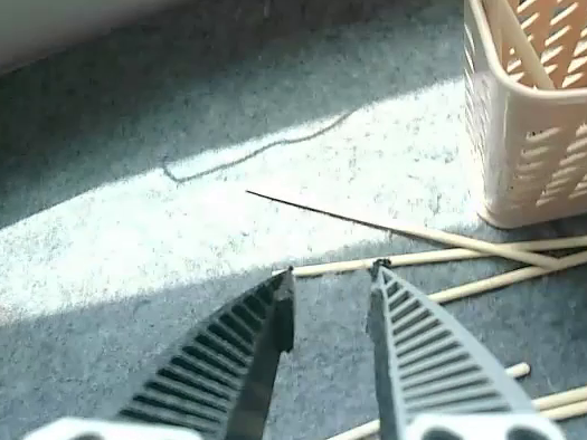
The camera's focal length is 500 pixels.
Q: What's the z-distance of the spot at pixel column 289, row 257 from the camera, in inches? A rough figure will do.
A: 12
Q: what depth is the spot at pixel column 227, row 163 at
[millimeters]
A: 347
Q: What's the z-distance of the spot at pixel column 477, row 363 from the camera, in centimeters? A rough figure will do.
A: 9
